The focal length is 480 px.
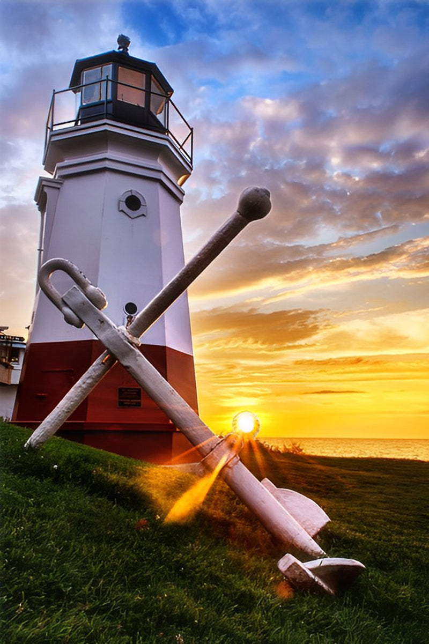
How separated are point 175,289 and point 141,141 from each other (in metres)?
7.76

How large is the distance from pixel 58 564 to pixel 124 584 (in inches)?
19.6

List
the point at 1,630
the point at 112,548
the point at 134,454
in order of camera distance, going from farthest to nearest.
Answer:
1. the point at 134,454
2. the point at 112,548
3. the point at 1,630

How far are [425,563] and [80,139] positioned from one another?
10882mm

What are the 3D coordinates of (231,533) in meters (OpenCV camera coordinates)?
(0.19, 2.25, 5.07)

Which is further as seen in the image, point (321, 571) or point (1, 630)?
point (321, 571)

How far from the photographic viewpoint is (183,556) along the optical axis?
4.11m

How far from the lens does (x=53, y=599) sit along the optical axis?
2.95 meters

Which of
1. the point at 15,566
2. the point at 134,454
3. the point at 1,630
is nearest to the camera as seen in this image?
the point at 1,630

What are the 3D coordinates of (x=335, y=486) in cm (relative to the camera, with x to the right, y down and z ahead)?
(279, 378, 1099)

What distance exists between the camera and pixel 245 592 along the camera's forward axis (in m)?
3.76

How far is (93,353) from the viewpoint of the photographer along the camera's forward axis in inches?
399

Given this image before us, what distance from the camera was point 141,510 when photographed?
5.01 m

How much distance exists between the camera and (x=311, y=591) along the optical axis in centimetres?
400

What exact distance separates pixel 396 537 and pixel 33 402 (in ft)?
25.2

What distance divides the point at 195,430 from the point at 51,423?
70.4 inches

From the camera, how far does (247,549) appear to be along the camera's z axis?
4.84 meters

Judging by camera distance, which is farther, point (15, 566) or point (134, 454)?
point (134, 454)

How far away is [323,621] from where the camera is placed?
3.63m

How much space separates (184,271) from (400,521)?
5828mm

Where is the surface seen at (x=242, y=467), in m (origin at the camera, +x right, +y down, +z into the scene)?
(0.28, 1.47, 4.80)

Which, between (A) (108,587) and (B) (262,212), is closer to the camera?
(A) (108,587)

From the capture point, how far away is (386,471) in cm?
1420
